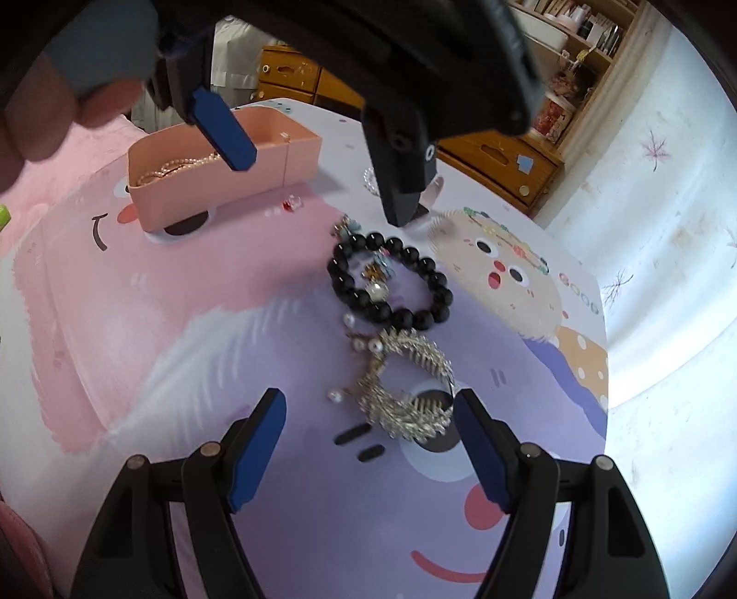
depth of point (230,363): 14.5 cm
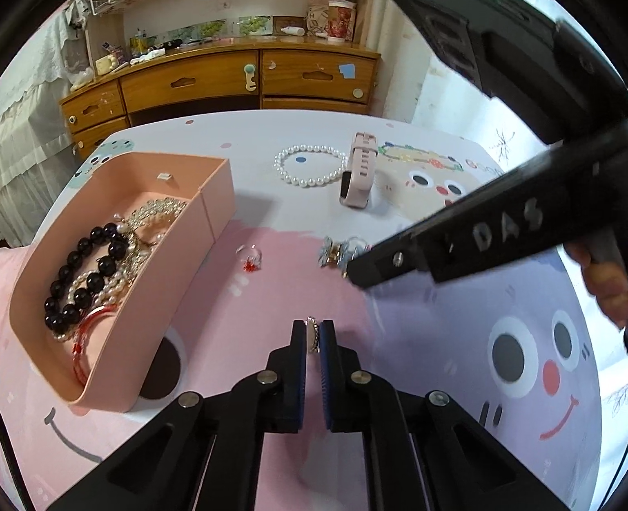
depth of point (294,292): 15.5 cm
